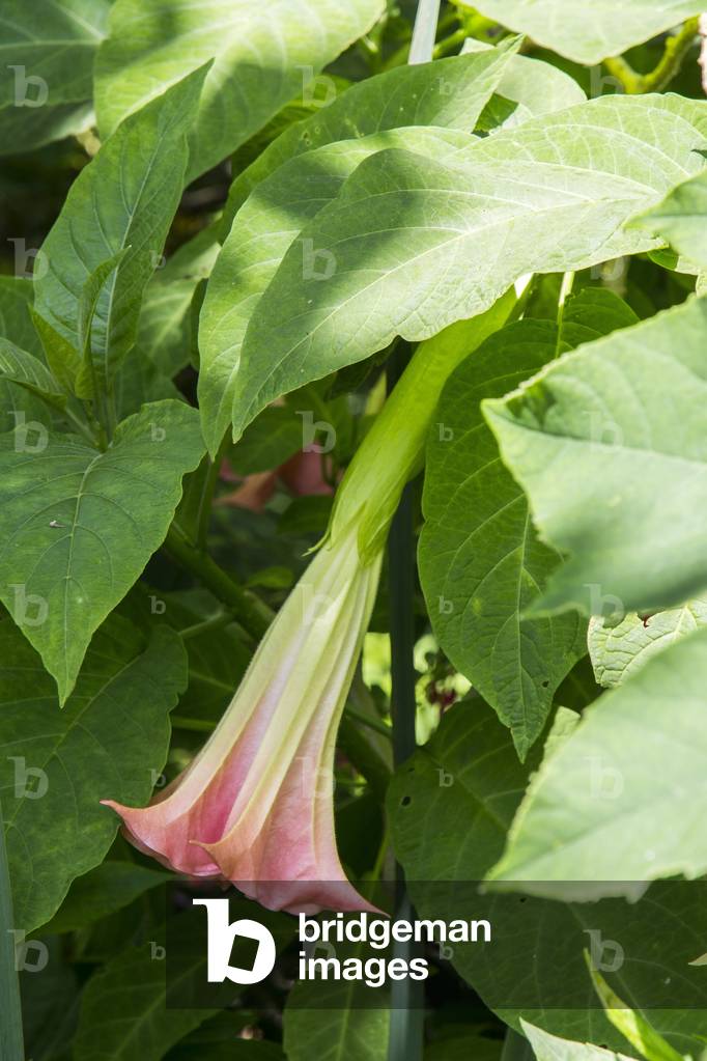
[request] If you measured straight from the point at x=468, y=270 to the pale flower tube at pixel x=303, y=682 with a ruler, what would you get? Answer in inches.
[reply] 7 in
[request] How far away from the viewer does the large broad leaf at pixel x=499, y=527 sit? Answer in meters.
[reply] 0.67 m
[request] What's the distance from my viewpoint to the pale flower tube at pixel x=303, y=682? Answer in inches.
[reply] 26 in
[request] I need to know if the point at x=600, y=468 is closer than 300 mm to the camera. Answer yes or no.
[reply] No
